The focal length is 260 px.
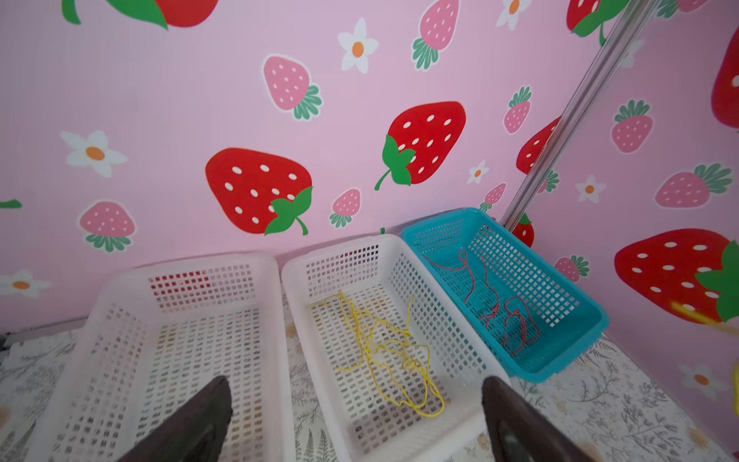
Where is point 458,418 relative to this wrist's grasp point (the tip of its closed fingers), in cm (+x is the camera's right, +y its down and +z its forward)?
(14.1, 18.0, 26.9)

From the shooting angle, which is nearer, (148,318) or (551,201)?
(148,318)

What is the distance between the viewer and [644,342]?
56.6cm

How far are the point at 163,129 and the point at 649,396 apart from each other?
3.090ft

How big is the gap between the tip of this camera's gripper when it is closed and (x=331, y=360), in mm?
405

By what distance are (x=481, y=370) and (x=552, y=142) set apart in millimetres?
574

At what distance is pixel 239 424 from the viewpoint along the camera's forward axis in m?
0.387

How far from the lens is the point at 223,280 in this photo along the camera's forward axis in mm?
489

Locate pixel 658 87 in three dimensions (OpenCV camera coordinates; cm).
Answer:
(56.4, -27.4, 48.8)

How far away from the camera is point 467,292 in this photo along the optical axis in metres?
0.613

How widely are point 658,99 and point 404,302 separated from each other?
603 mm

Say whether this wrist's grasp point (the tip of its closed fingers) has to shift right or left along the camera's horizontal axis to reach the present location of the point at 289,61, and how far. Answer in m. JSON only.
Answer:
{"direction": "left", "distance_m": 0.098}

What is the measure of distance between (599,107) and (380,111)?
0.513 metres

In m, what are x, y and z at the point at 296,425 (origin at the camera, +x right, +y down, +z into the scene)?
(-0.097, 0.264, 0.401)

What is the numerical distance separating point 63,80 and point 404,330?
1.955ft

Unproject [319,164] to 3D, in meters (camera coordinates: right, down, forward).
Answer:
(-0.074, -0.135, 0.481)

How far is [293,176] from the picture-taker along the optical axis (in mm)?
476

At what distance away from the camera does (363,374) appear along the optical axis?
18.04 inches

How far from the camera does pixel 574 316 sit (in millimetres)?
519

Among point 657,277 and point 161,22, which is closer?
point 161,22

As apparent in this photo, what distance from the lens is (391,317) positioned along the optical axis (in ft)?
1.778

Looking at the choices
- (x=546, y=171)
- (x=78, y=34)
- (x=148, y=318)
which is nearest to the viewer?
(x=78, y=34)

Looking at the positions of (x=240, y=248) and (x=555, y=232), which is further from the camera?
(x=555, y=232)

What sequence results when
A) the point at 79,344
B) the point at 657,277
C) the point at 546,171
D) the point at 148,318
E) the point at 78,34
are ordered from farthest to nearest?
the point at 546,171 → the point at 657,277 → the point at 148,318 → the point at 79,344 → the point at 78,34

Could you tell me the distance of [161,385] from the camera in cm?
41.3

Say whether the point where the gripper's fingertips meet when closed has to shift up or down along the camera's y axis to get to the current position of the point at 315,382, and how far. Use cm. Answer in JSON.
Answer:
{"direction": "down", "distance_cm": 12.3}

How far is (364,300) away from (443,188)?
0.321 metres
